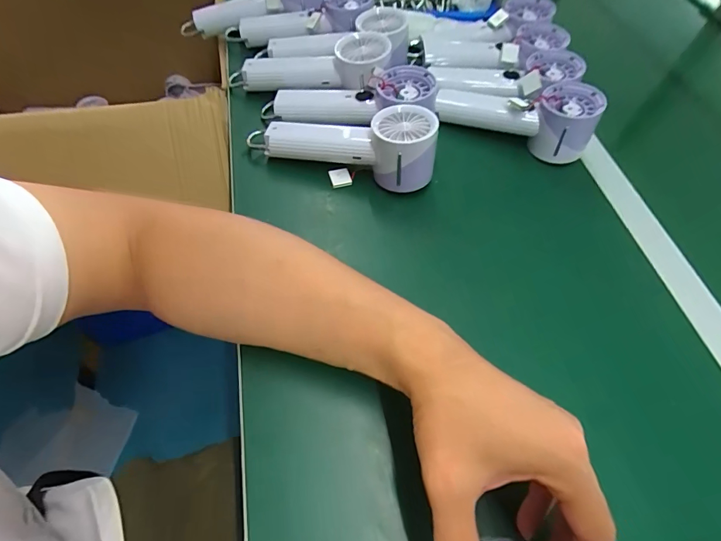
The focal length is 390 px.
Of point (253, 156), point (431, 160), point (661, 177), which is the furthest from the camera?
point (661, 177)

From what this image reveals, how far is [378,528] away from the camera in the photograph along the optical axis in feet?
0.831

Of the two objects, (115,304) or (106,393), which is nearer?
(115,304)

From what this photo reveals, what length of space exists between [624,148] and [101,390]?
1394mm

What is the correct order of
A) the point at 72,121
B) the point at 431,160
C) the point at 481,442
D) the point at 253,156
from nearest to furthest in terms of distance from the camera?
1. the point at 481,442
2. the point at 431,160
3. the point at 253,156
4. the point at 72,121

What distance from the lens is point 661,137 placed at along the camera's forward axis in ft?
2.843

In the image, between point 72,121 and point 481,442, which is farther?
point 72,121

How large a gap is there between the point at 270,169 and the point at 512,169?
26.9 centimetres

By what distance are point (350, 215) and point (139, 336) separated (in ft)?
2.671

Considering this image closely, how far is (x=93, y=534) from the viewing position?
35.0cm

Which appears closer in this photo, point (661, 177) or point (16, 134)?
point (16, 134)

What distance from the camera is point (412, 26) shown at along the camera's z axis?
20.39 inches

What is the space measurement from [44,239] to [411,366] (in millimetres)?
231

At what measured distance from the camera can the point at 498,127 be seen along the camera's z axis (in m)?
0.439

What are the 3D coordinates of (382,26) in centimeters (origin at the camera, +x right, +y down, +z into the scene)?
(2.5, -28.0, 44.7)

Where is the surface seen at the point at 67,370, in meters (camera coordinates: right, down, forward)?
(-0.724, 0.246, 0.960)

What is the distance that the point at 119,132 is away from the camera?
47.6 centimetres

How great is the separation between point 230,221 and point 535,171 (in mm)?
339

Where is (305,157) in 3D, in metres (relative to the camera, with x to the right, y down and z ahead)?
(-0.057, -0.117, 0.406)

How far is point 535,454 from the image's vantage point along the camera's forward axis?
194 millimetres

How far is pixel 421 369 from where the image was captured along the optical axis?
229 mm

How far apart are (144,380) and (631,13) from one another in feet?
4.582

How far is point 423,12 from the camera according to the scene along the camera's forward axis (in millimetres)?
540
